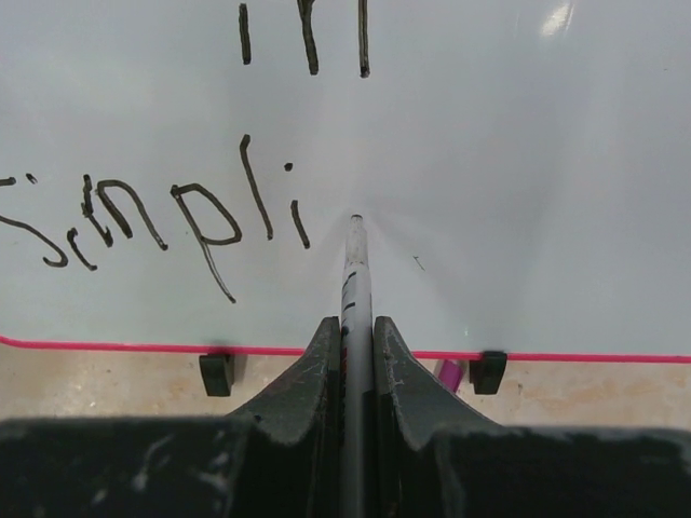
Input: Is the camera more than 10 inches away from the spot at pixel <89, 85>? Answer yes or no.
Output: No.
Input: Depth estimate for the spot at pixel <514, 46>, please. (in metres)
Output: 0.149 metres.
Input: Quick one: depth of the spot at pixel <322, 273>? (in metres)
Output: 0.216 metres.
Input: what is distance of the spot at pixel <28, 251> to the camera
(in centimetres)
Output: 21.6 centimetres.
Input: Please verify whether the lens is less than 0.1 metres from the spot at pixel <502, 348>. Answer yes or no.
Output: No.
